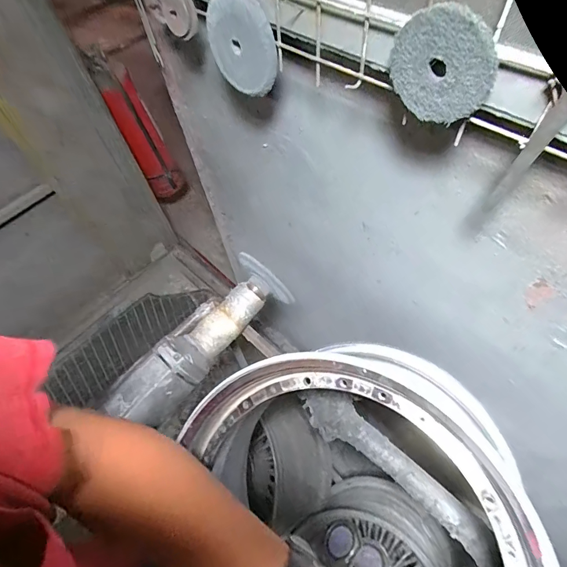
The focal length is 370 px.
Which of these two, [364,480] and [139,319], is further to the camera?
[139,319]

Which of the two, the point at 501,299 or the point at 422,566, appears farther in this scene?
the point at 422,566

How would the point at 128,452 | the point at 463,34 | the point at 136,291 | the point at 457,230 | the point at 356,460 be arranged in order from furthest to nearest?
the point at 136,291 > the point at 356,460 > the point at 457,230 > the point at 128,452 > the point at 463,34

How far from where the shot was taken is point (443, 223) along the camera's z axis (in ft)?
1.599

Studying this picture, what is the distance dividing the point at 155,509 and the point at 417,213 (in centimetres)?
44.6

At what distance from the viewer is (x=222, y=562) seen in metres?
0.315

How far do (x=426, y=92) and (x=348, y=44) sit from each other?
0.336 ft

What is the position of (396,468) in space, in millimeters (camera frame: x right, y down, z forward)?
(167, 271, 561)

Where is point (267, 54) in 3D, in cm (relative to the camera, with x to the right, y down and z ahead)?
(-1.7, -25.5, 39.8)

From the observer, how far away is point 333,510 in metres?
0.887

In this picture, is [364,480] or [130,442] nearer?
[130,442]

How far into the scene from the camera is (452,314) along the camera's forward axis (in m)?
0.602

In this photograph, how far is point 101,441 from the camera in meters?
0.310

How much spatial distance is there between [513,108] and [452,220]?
0.645ft

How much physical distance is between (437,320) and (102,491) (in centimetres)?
54.4

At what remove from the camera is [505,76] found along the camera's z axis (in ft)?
0.883

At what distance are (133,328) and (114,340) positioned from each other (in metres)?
0.093

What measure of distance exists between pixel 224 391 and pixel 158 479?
155mm

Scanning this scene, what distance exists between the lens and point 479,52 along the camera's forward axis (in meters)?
0.257

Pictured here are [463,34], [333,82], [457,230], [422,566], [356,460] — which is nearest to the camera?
[463,34]

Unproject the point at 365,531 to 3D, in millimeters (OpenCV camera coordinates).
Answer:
(180, 536, 842)

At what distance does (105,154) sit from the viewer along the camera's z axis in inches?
50.13

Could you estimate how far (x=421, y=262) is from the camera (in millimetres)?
582
